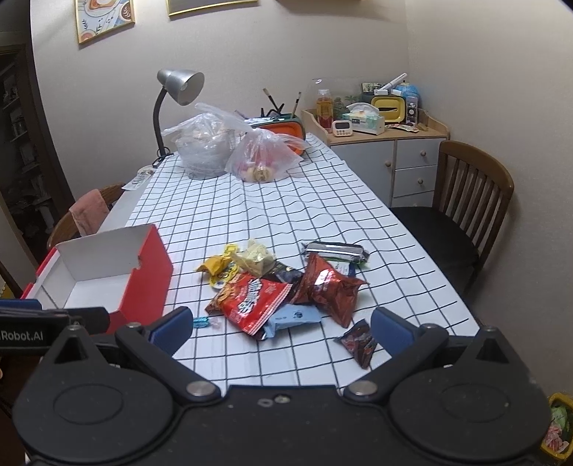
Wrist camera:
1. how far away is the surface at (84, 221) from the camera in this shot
82.9 centimetres
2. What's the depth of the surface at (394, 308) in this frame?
38.6 centimetres
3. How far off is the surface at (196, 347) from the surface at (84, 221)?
80.9 centimetres
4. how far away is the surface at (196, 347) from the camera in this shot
36.3 centimetres
